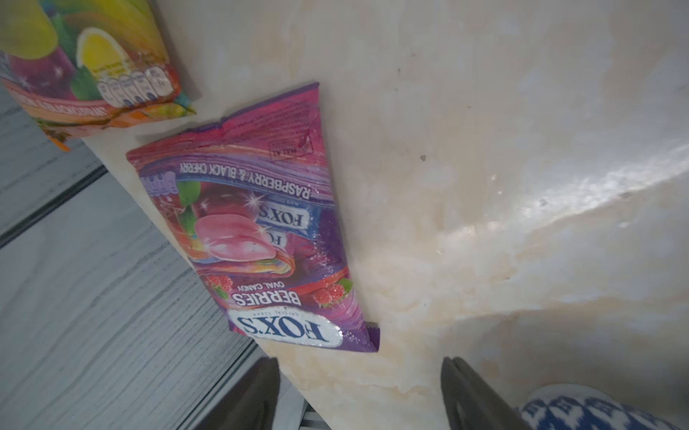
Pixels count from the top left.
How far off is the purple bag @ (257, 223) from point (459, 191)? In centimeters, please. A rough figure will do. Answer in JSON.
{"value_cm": 10}

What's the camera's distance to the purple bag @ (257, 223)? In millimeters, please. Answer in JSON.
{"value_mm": 127}

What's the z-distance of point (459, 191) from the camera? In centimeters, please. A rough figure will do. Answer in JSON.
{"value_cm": 11}

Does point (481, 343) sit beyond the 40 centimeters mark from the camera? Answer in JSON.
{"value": false}

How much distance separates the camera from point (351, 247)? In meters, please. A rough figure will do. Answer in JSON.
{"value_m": 0.15}

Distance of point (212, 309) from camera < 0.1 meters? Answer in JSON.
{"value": false}

